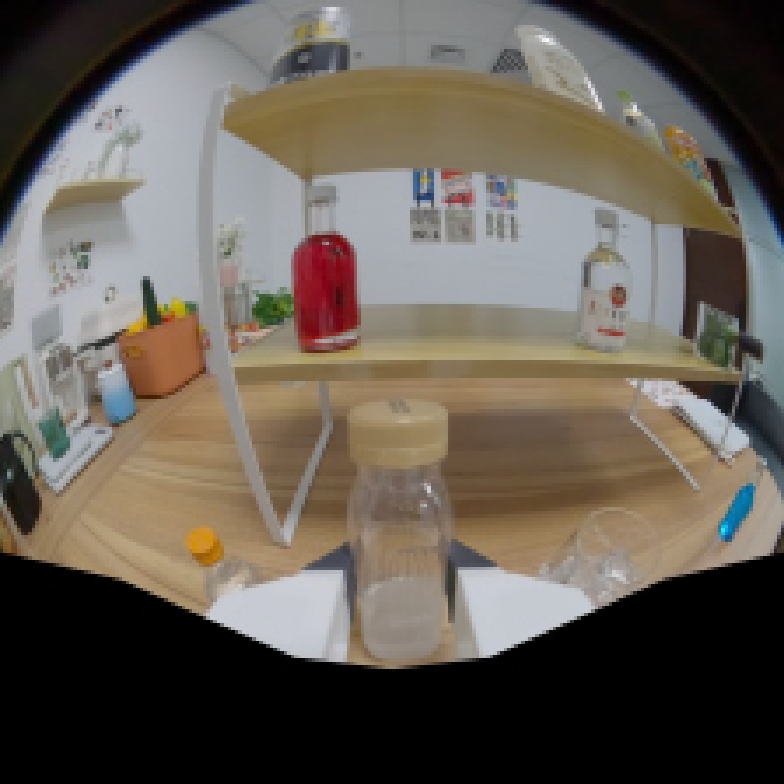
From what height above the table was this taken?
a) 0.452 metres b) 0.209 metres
b)
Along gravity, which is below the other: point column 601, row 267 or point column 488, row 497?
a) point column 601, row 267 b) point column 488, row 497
b)
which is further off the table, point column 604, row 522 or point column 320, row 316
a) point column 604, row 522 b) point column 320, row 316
b)
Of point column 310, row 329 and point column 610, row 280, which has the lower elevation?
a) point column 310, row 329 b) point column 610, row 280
a)
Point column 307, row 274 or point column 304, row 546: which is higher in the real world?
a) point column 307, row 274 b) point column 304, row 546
a)
